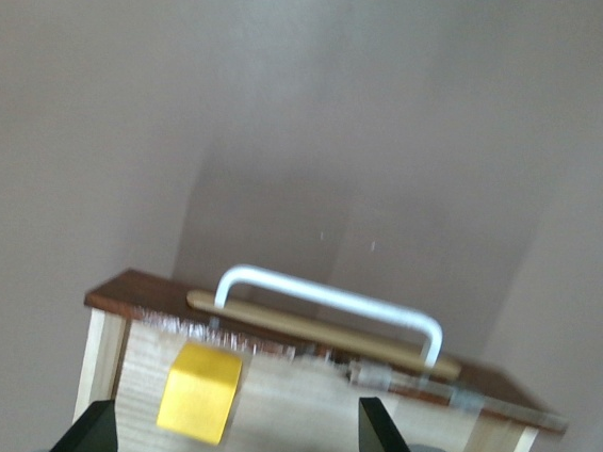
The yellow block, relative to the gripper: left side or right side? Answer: left
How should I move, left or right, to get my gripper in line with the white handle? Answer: right
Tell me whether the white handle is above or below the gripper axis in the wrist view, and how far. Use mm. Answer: up: 16
